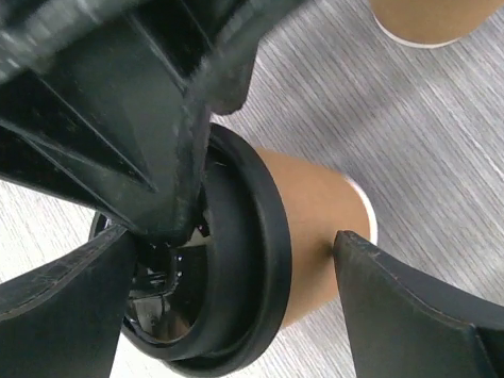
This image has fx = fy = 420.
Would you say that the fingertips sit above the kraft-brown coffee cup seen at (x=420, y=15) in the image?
No.
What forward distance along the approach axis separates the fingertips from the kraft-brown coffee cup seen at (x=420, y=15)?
9.3 cm forward.
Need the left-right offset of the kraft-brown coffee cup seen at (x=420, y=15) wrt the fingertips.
It comes to 8.1 cm to the right.
